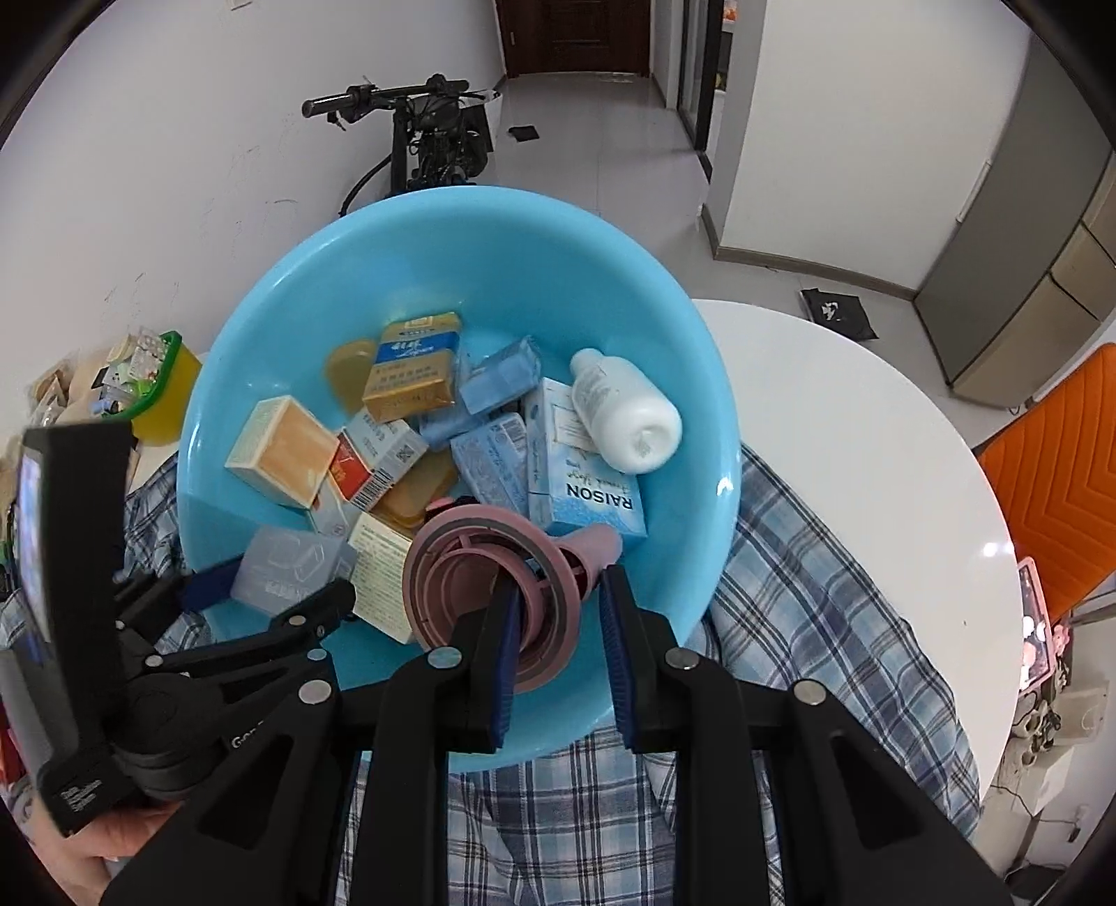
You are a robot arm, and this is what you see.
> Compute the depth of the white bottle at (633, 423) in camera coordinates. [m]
0.176 m from the camera.
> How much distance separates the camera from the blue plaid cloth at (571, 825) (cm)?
21.4 cm.
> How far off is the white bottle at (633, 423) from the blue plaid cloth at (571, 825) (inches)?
Around 10.4 in, point to point.
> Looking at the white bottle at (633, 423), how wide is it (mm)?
My estimate is 36 mm.
